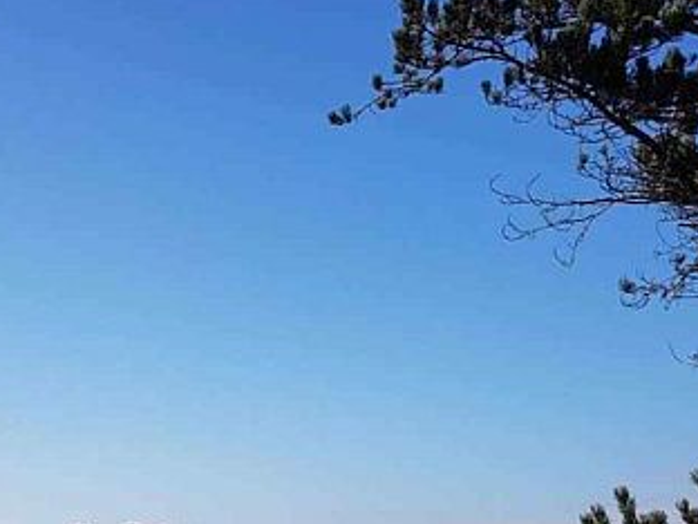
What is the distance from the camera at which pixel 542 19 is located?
1299 cm

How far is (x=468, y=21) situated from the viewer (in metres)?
13.1

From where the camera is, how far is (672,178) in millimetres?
13336

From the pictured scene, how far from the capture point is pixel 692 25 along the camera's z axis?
1360 centimetres

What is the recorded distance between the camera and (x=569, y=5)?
13458 millimetres

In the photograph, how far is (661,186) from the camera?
13.6 metres

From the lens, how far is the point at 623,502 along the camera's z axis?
500 inches

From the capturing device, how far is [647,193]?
1383 centimetres

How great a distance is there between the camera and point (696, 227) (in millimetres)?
13986

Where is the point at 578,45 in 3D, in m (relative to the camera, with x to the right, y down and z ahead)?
(2.17, -2.04, 12.27)
